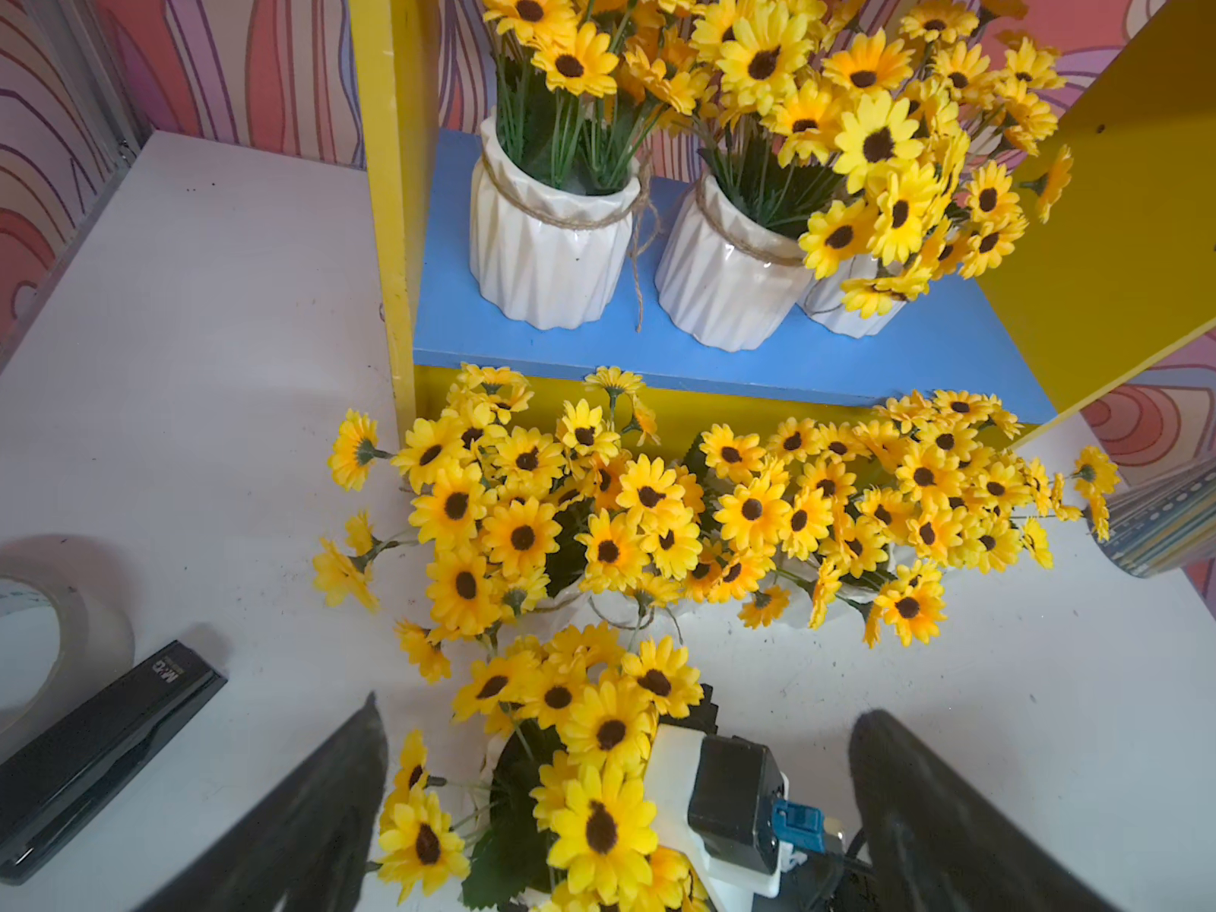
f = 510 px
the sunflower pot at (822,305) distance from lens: 0.358 m
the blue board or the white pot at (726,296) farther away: The blue board
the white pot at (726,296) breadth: 0.086 m
